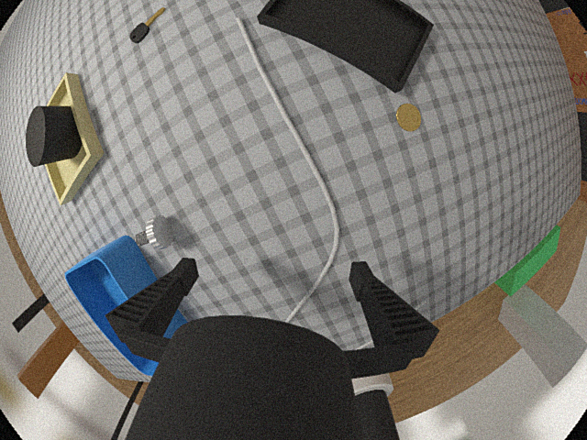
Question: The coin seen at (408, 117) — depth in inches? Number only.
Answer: 5.6

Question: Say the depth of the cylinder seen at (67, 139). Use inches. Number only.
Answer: 4.6

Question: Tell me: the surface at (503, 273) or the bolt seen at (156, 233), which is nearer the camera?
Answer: bolt seen at (156, 233)

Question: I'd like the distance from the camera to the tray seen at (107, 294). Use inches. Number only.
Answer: 8.0

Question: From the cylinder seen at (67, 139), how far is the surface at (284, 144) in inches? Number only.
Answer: 8.6

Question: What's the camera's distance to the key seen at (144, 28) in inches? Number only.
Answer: 4.2

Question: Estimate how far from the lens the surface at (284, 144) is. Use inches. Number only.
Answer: 6.0

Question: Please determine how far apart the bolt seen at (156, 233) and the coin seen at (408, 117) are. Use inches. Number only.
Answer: 8.7

